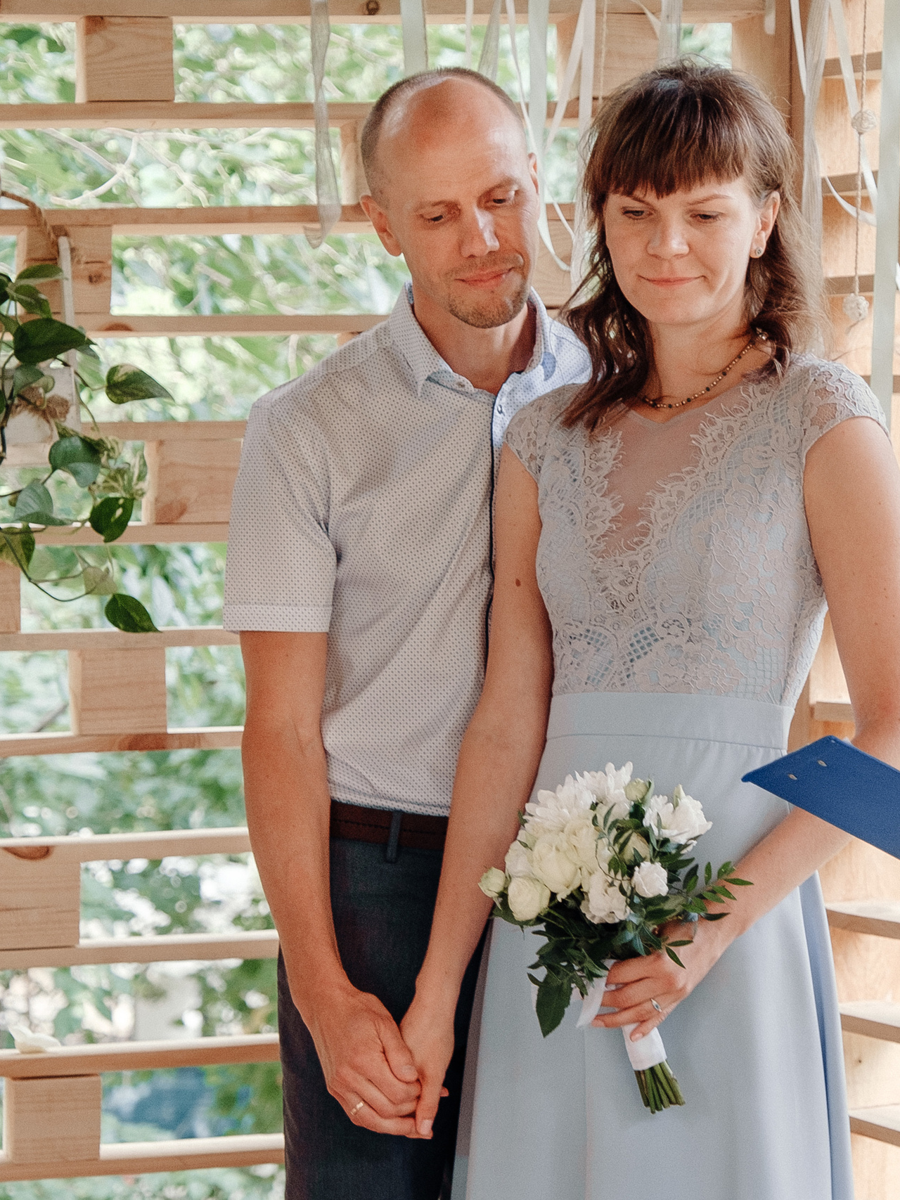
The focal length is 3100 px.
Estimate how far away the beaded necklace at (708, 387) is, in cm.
287.0
